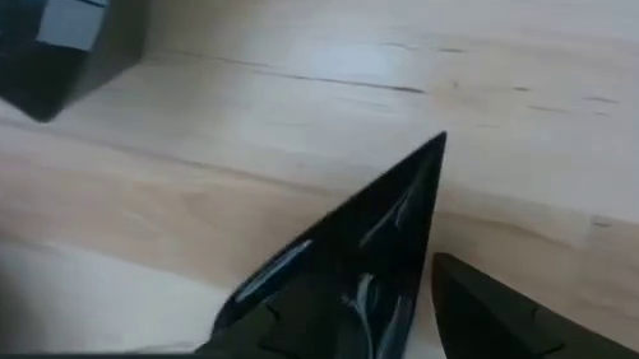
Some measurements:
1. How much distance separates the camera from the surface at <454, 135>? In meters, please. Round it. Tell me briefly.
The z-distance from the camera to the surface at <454, 135> is 0.11m.
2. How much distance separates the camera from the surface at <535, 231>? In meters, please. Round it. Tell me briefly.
The z-distance from the camera to the surface at <535, 231> is 0.10m.
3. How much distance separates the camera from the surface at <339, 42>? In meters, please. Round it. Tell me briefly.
The z-distance from the camera to the surface at <339, 42> is 0.11m.
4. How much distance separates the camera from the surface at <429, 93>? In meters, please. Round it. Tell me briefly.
The z-distance from the camera to the surface at <429, 93> is 0.11m.
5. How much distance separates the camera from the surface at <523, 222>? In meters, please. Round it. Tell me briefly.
The z-distance from the camera to the surface at <523, 222> is 0.10m.
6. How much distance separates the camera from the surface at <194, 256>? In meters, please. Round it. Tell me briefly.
The z-distance from the camera to the surface at <194, 256> is 0.13m.
